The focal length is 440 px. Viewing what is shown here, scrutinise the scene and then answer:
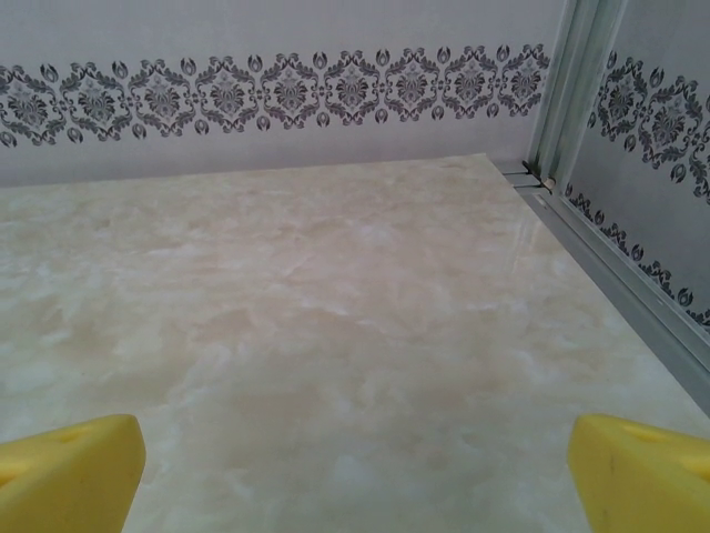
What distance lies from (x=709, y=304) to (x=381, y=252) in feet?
0.786

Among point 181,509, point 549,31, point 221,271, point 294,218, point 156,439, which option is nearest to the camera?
point 181,509

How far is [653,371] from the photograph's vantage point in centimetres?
25.3

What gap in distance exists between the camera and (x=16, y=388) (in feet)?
0.772

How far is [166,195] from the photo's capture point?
1.308 feet

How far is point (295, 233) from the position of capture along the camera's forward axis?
356 mm

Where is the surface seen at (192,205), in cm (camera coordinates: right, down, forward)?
(-14.5, -5.8, 38.6)

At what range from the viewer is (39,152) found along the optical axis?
1.366 feet

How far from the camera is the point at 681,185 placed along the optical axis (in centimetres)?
33.1

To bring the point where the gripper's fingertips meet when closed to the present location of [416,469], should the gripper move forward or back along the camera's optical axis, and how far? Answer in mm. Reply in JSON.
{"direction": "forward", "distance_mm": 113}

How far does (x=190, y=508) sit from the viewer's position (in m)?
0.190

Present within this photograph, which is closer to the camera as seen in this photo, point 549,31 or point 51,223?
point 51,223

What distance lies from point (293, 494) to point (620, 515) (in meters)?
0.151

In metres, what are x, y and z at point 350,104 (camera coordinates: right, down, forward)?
(-0.005, -0.166, 0.435)

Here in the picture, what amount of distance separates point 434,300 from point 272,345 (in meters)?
0.112

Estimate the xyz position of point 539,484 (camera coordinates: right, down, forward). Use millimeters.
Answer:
(86, 99, 201)

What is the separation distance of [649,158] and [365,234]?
243 millimetres

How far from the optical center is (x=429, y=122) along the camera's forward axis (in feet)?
1.503

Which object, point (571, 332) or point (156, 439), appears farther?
point (571, 332)

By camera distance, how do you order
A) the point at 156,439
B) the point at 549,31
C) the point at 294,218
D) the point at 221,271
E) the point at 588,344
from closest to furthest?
the point at 156,439
the point at 588,344
the point at 221,271
the point at 294,218
the point at 549,31

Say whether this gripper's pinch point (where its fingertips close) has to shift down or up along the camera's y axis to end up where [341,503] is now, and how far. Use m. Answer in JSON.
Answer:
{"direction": "down", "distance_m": 0.068}

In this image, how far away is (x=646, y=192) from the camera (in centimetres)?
36.3

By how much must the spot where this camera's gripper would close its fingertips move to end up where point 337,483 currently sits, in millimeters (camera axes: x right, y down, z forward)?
(-9, 62, 107)

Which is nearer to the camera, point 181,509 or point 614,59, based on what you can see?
point 181,509

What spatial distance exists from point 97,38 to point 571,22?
42.9 centimetres

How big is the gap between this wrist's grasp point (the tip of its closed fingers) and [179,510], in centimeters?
14.2

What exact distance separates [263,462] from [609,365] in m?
0.203
